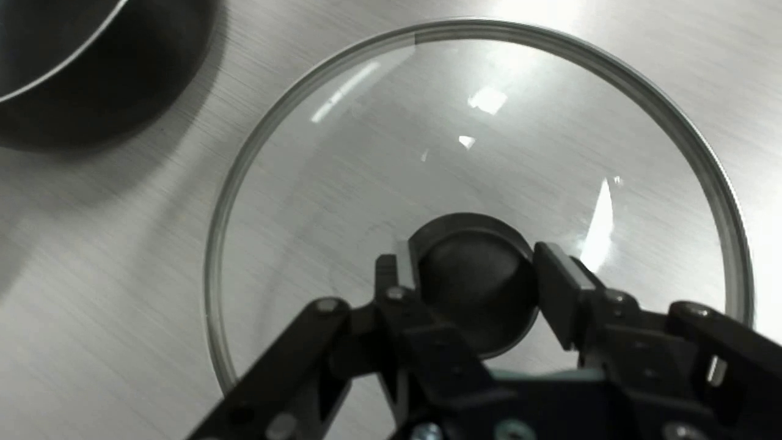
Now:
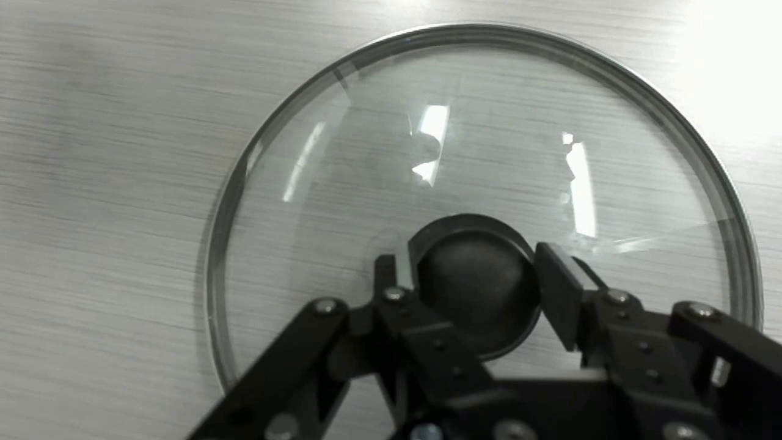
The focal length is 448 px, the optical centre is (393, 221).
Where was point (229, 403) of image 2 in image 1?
on the gripper
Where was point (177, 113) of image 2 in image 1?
[348, 136]
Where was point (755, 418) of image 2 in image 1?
on the gripper
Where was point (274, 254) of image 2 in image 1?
[376, 256]
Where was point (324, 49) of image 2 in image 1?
[464, 134]
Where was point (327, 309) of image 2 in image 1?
on the gripper
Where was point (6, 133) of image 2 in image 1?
[231, 103]
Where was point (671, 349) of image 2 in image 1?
on the gripper
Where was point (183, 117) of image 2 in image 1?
[351, 140]
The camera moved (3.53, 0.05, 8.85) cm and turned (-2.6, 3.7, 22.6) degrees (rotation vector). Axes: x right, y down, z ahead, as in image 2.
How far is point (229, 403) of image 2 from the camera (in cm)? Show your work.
Same point in image 1: it moves with the camera, so can't triangulate
Depth ~ 8.6 cm
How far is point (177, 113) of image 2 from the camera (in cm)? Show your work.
Same point in image 1: (348, 136)
Lens distortion: small
Without the rotation = (348, 136) rotated by (2.6, -3.7, -22.6) degrees = (285, 144)
Parallax in x = 285 - 177 = 108 px
Pixels from centre = 285 - 393 = -108 px
Depth = (focal length * move right - pixels from centre * move ahead) / parallax = (448 * 3.53 - (-108) * 8.85) / 108 = (1581.44 - (-955.8)) / 108 = 2537.24 / 108 = 23.5 cm
